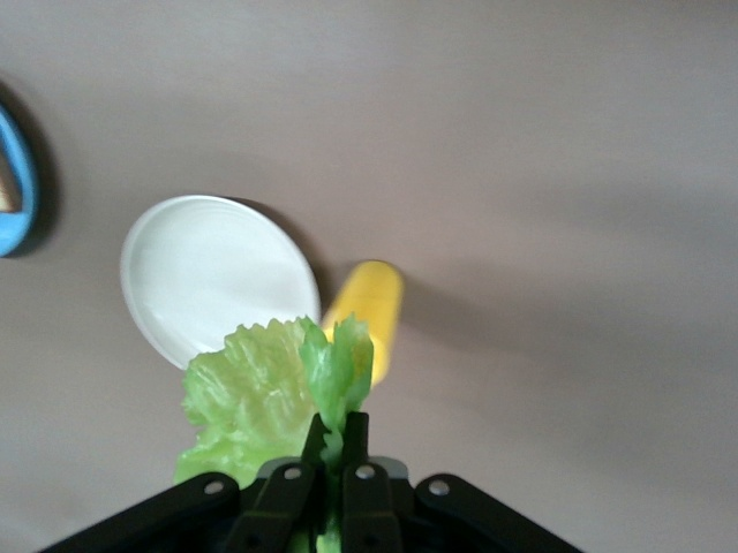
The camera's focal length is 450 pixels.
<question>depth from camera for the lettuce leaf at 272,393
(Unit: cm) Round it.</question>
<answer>17</answer>
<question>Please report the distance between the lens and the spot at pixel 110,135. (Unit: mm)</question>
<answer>413</answer>
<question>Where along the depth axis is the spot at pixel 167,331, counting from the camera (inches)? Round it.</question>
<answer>18</answer>
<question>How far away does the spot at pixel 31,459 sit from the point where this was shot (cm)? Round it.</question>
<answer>61</answer>
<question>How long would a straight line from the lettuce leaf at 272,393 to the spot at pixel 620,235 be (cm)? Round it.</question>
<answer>32</answer>
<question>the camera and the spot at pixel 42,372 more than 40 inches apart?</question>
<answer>no</answer>
